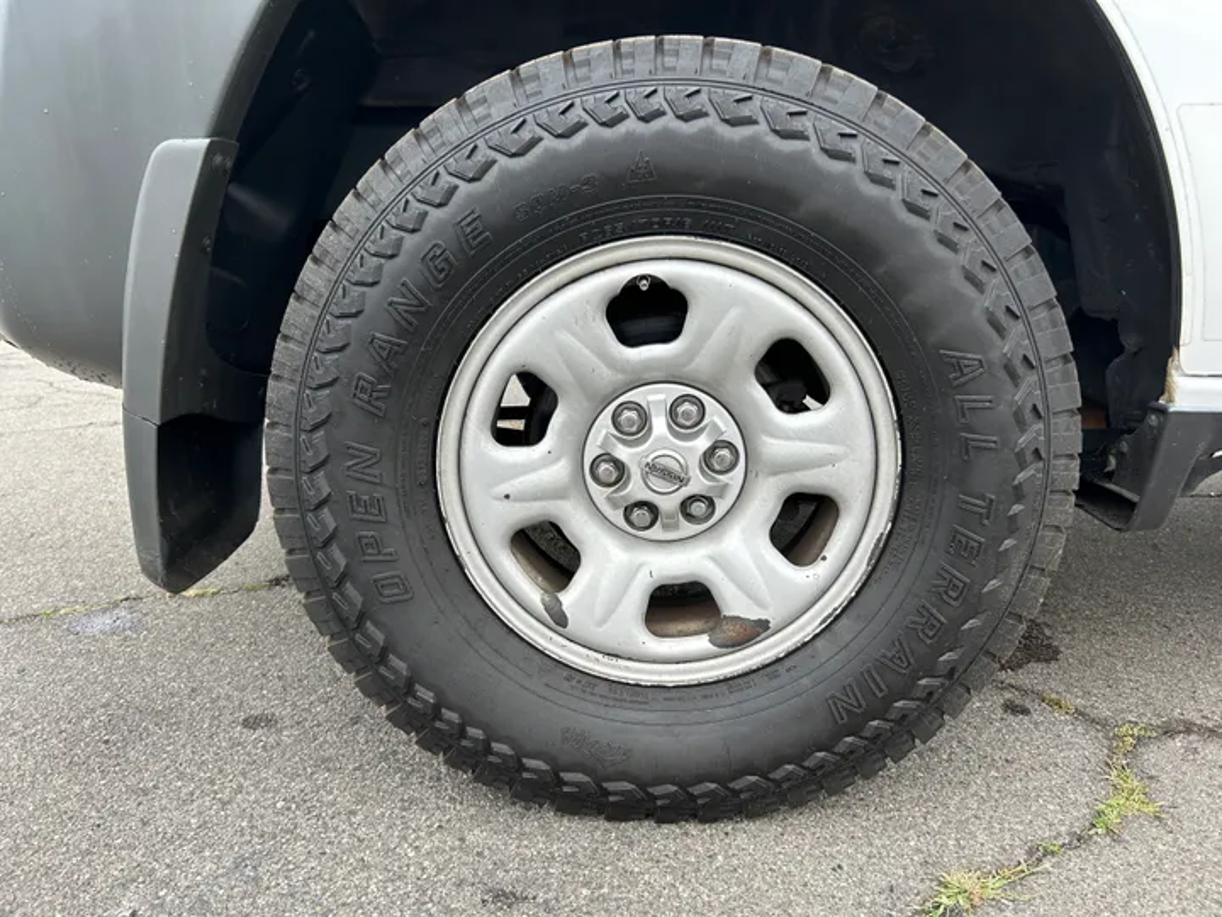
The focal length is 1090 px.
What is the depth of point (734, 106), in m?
0.986
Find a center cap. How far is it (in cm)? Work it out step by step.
Location: (664, 462)
Edges: (586, 467), (745, 455)
Size in the image = √((745 − 586)² + (467 − 455)²) = 159 px
Physical size ≈ 15.5 cm
Depth = focal length × physical size / size in the image = 1090 × 15.5 / 159 = 106.3 cm
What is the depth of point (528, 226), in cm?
100.2
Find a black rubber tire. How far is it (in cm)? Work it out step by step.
Location: (728, 187)
Edges: (267, 445), (1075, 391)
Size in the image = √((1075 − 267)² + (445 − 391)²) = 810 px
Physical size ≈ 75.5 cm
Depth = focal length × physical size / size in the image = 1090 × 75.5 / 810 = 101.6 cm
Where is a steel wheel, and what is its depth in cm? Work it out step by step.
Location: (669, 466)
Edges: (445, 506), (893, 425)
Size in the image = √((893 − 445)² + (506 − 425)²) = 455 px
Physical size ≈ 44.2 cm
Depth = focal length × physical size / size in the image = 1090 × 44.2 / 455 = 105.9 cm
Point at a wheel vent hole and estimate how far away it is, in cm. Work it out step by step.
Location: (647, 313)
Edges: (608, 320), (686, 306)
Size in the image = √((686 − 608)² + (320 − 306)²) = 79 px
Physical size ≈ 8.0 cm
Depth = focal length × physical size / size in the image = 1090 × 8.0 / 79 = 110.4 cm
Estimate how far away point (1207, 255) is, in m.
1.015
